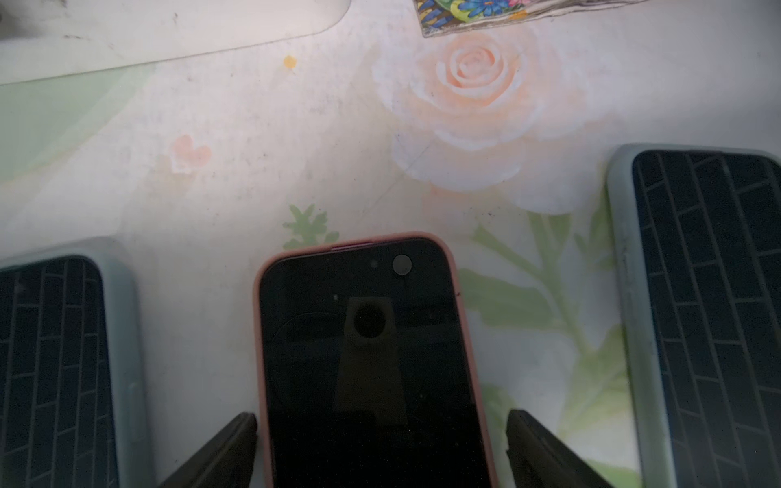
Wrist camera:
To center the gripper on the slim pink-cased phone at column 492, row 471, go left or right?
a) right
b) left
a
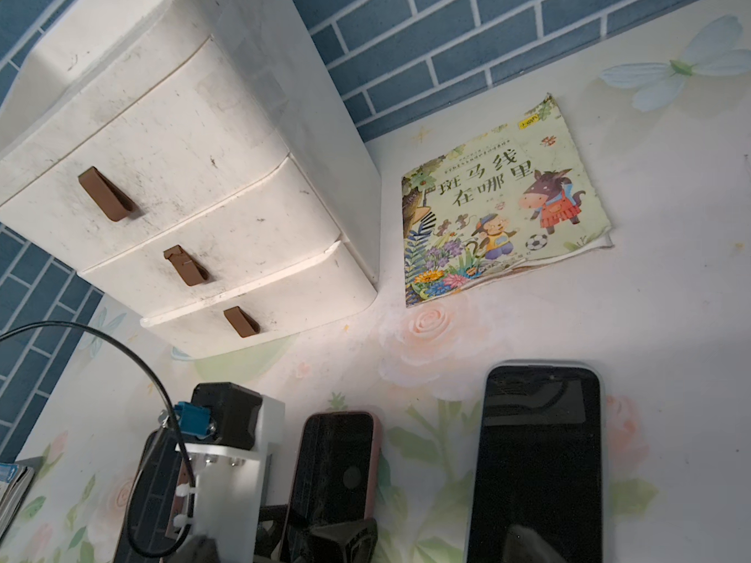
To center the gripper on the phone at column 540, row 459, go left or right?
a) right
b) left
a
